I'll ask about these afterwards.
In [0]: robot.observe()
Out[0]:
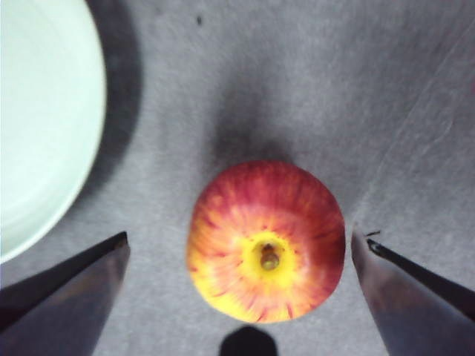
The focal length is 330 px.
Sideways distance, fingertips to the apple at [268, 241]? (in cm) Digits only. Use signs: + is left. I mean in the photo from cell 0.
-1.0
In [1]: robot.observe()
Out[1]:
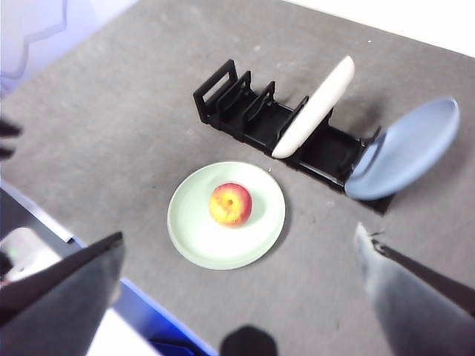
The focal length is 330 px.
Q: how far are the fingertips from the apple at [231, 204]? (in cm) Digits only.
39.5
